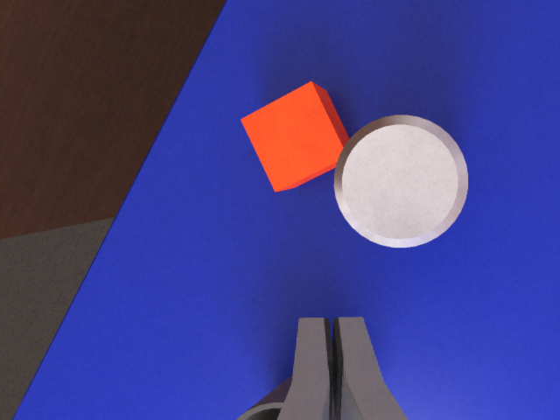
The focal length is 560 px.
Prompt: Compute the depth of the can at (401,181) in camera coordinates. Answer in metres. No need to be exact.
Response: Somewhere near 0.22 metres.

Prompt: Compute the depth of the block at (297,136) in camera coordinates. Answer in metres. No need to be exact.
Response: Somewhere near 0.32 metres.

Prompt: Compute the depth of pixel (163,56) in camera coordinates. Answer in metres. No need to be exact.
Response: Somewhere near 1.05 metres.

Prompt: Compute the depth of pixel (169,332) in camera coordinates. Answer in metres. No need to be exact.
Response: Somewhere near 0.40 metres.

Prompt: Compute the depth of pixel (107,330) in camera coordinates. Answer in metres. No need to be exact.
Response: Somewhere near 0.41 metres.

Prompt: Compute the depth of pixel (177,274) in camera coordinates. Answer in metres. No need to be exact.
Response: Somewhere near 0.39 metres.

